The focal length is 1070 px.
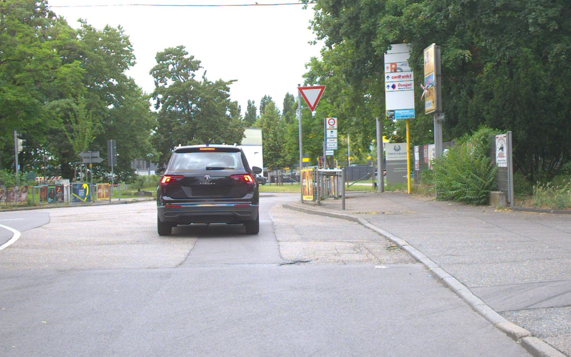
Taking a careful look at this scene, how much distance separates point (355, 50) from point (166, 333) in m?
36.2

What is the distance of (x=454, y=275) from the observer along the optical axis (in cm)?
1235

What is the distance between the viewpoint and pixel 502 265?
13.0 meters

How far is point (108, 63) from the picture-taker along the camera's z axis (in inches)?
2799

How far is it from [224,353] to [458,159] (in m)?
18.8

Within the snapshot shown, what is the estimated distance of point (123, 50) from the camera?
7631 centimetres

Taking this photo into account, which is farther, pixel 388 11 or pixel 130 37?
pixel 130 37

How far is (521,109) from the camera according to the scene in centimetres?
2635

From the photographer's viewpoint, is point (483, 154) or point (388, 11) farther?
point (388, 11)

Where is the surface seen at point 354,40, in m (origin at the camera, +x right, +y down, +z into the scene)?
(2.75, -5.42, 42.56)

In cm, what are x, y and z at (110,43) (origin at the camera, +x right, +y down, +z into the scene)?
(-1210, -928, 7422)

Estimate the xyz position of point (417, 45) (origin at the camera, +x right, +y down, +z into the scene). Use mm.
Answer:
(4416, -4430, 35989)

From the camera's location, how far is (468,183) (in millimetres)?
24713

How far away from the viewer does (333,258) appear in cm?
1472

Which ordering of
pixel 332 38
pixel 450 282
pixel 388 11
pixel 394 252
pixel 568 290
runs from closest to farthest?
pixel 568 290 → pixel 450 282 → pixel 394 252 → pixel 388 11 → pixel 332 38

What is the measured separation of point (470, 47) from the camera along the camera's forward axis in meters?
31.9

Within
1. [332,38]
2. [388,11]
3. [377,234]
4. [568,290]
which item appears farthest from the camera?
[332,38]

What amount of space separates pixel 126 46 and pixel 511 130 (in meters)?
50.6

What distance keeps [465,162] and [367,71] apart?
15743mm

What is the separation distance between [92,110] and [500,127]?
44.2m

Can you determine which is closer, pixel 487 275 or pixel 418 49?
pixel 487 275

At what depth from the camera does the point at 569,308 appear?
377 inches

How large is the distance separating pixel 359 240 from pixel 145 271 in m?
5.18
